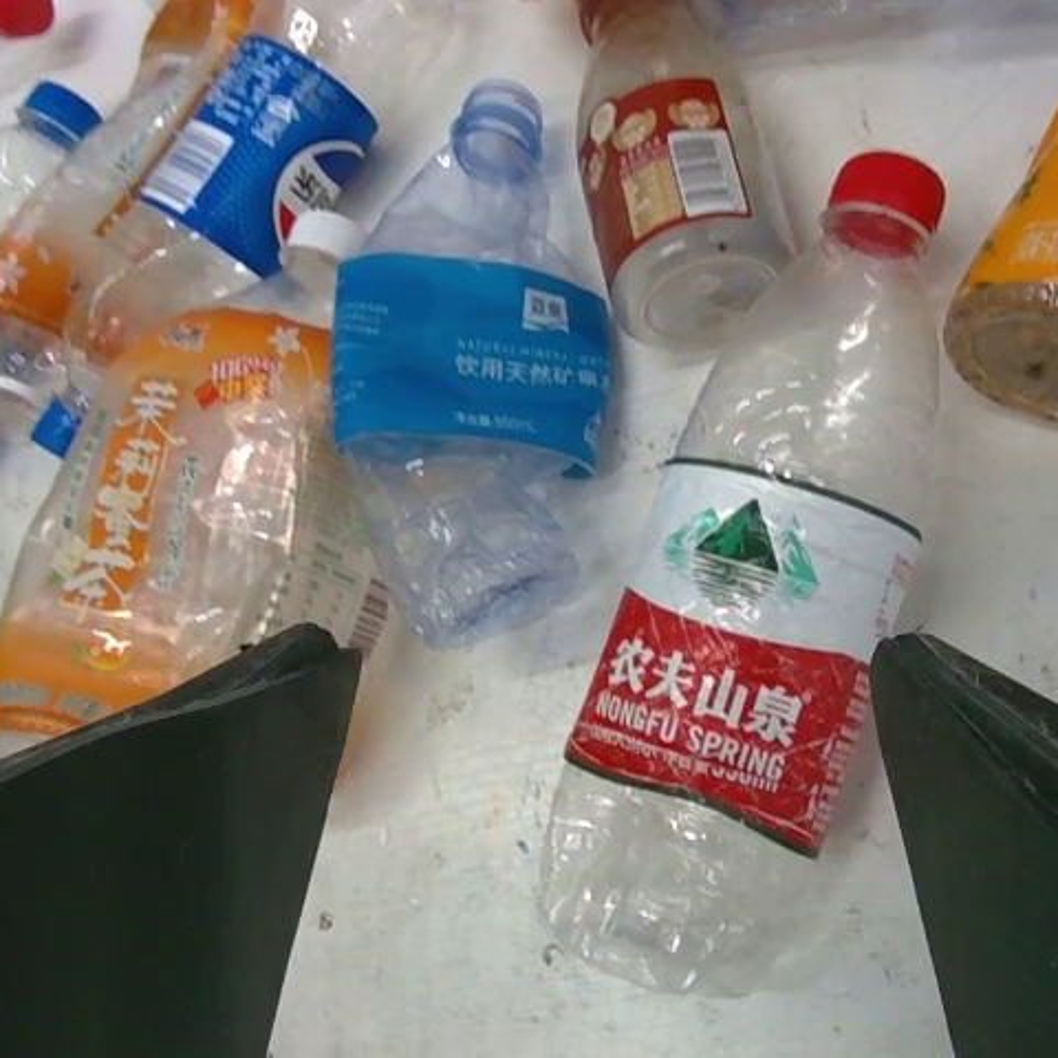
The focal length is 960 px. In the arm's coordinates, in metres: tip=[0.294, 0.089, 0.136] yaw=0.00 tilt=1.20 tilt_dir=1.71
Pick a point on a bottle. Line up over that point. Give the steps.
Bottle: pixel (715, 732)
Spot straight below the gripper: (731, 705)
Offset right in the image ≈ -0.004 m
Offset up in the image ≈ -0.006 m
Image right, in the arm's axes = (cos(yaw), sin(yaw)) = (cos(0.00), sin(0.00)) = (1.000, 0.000)
Image up, in the arm's axes = (-sin(yaw), cos(yaw)) = (0.000, 1.000)
Move = offset right · image right + offset up · image up = -0.004 · (1.000, 0.000) + (-0.006) · (0.000, 1.000) = (-0.004, -0.006) m
New position = tip + move = (0.294, 0.089) + (-0.004, -0.006) = (0.290, 0.083) m
Length of the move = √((-0.004)² + (-0.006)²) = 0.007 m
Lined up already (within 0.02 m)? 0.007 < 0.02, so yes
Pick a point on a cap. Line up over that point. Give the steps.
Cap: pixel (884, 177)
Spot straight below the gripper: (731, 705)
Offset right in the image ≈ 0.046 m
Offset up in the image ≈ 0.141 m
Image right, in the arm's axes = (cos(yaw), sin(yaw)) = (cos(0.00), sin(0.00)) = (1.000, 0.000)
Image up, in the arm's axes = (-sin(yaw), cos(yaw)) = (0.000, 1.000)
Move = offset right · image right + offset up · image up = 0.046 · (1.000, 0.000) + 0.141 · (0.000, 1.000) = (0.046, 0.141) m
New position = tip + move = (0.294, 0.089) + (0.046, 0.141) = (0.340, 0.230) m
Length of the move = √(0.046² + 0.141²) = 0.148 m
Lined up already (within 0.02 m)? 0.148 ≥ 0.02, so no
